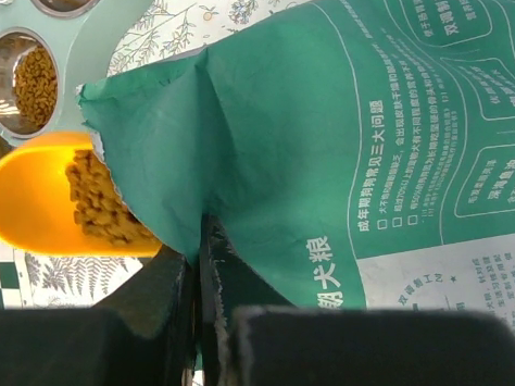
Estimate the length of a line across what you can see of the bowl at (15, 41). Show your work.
Real size ~ 11.6 cm
Edges: (6, 130), (20, 27)
Apparent size = sqrt((20 - 6)**2 + (130 - 27)**2) = 104 px
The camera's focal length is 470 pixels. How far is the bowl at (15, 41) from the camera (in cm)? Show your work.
Distance from the camera = focal length * real size / apparent size = 470 * 11.6 / 104 = 52.4 cm
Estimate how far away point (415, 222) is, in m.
0.163
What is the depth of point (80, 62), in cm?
48.7
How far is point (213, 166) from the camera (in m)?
0.143
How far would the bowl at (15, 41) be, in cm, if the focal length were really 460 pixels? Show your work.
Distance from the camera = focal length * real size / apparent size = 460 * 11.6 / 104 = 51.3 cm
